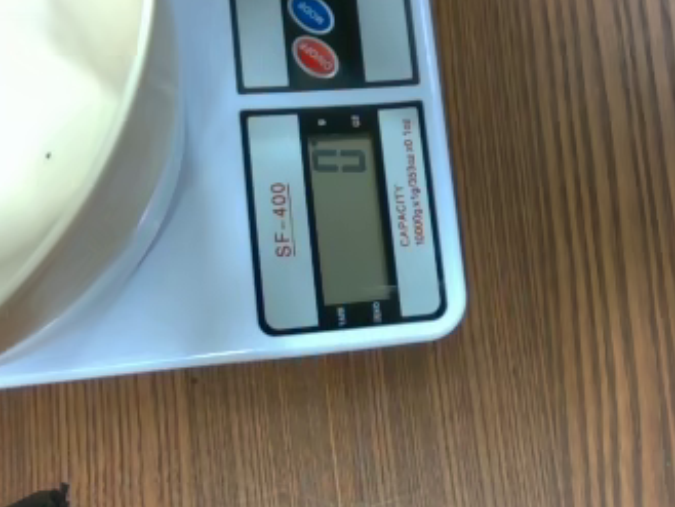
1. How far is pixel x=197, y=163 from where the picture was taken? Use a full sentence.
Pixel x=197, y=163 sits 20 centimeters from the camera.
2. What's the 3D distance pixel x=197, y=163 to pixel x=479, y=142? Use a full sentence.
Pixel x=197, y=163 and pixel x=479, y=142 sit about 9 centimeters from each other.
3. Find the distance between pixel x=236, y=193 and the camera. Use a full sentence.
Pixel x=236, y=193 has a depth from the camera of 20 centimeters.
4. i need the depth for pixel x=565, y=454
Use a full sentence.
The z-distance from the camera to pixel x=565, y=454 is 21 centimeters.
